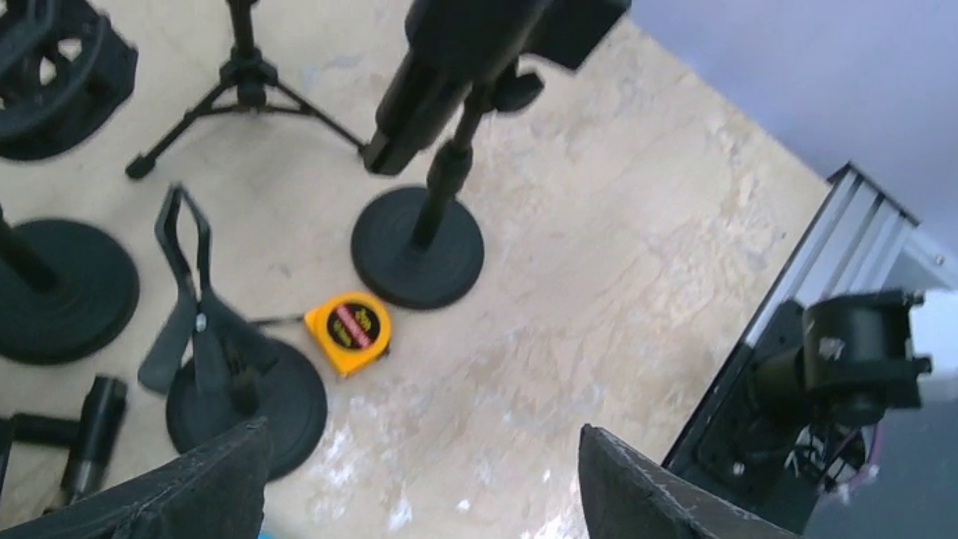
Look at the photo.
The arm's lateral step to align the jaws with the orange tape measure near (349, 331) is 72 millimetres to the left.
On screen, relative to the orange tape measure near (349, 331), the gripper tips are lower.
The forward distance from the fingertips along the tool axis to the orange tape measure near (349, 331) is 220 millimetres.
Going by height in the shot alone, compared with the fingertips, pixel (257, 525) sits lower.
